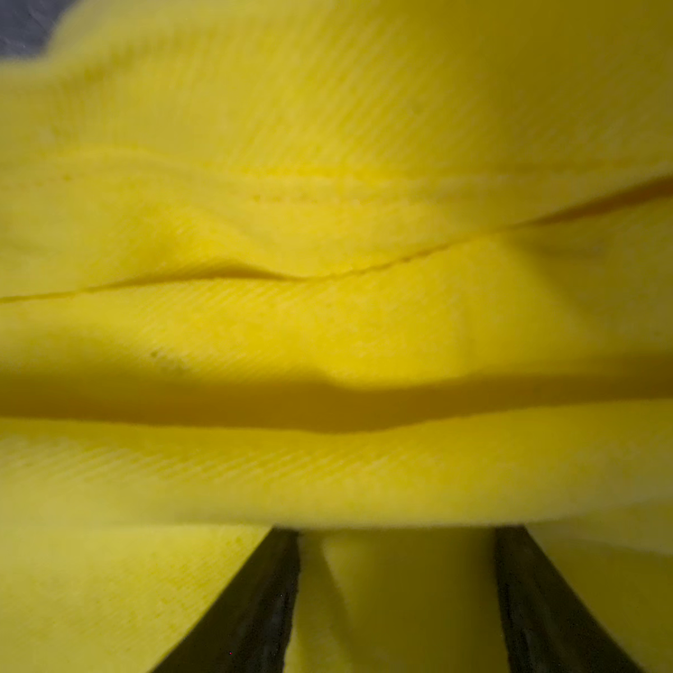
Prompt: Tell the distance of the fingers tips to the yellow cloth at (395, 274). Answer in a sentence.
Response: The gap between the jaw tips and the yellow cloth at (395, 274) is about 6.4 cm.

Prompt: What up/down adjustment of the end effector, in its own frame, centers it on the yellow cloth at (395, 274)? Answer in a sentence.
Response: In the end effector's frame, the vertical correction needed to align with the yellow cloth at (395, 274) is 6.3 cm up.

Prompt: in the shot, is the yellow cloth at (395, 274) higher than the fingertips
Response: Yes.

